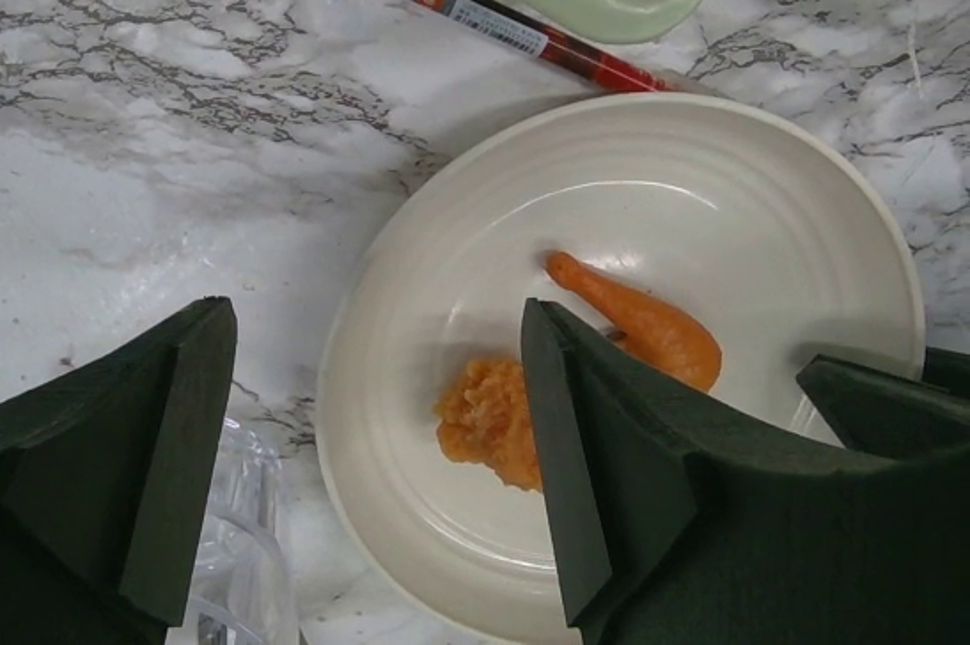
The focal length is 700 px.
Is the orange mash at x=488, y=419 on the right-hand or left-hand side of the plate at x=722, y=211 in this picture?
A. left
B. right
A
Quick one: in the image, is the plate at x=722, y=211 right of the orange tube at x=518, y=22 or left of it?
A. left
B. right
B
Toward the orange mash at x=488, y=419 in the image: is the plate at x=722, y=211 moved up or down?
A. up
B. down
B
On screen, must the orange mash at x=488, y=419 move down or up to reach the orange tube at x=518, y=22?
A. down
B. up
B
